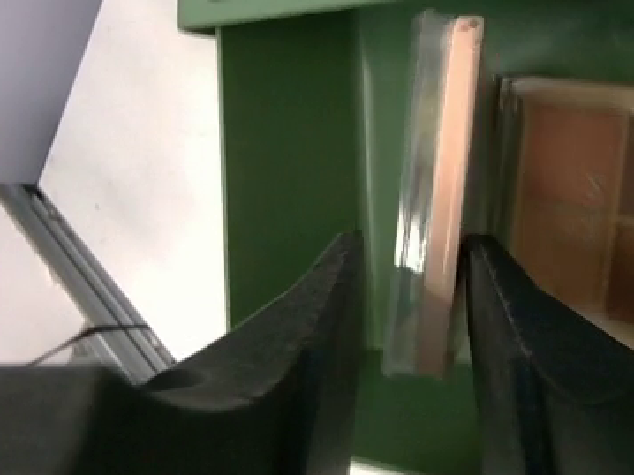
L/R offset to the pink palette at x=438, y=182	Right 0.5 centimeters.
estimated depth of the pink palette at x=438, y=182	12.6 centimeters.
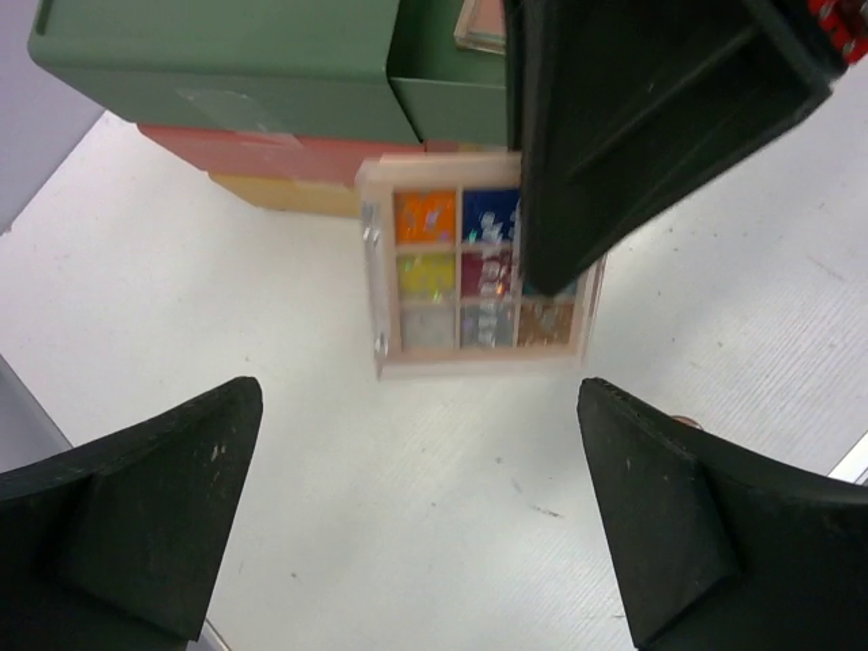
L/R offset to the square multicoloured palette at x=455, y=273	Right 1.1 centimeters.
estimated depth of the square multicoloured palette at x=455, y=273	16.5 centimeters.
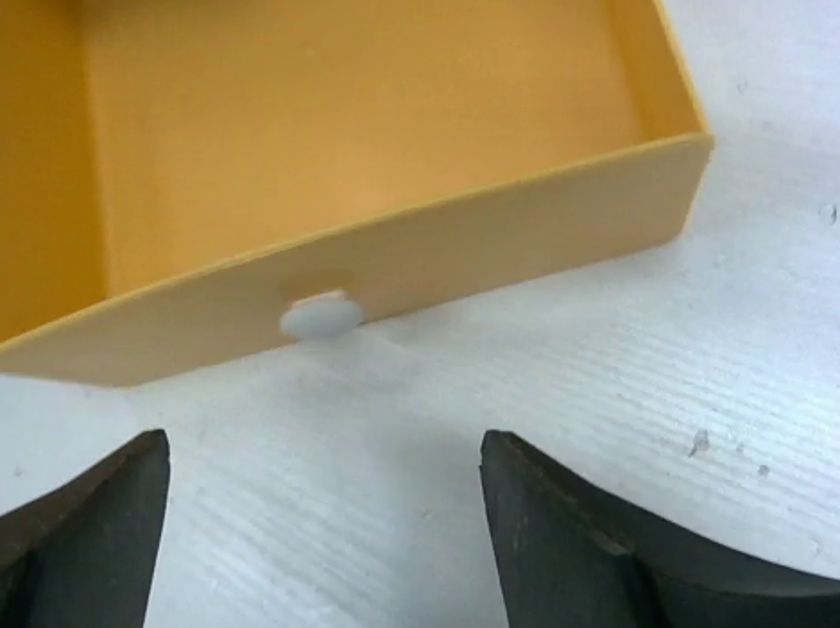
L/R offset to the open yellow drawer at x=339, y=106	Right 0.7 centimeters.
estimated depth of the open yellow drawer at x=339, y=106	23.7 centimeters.
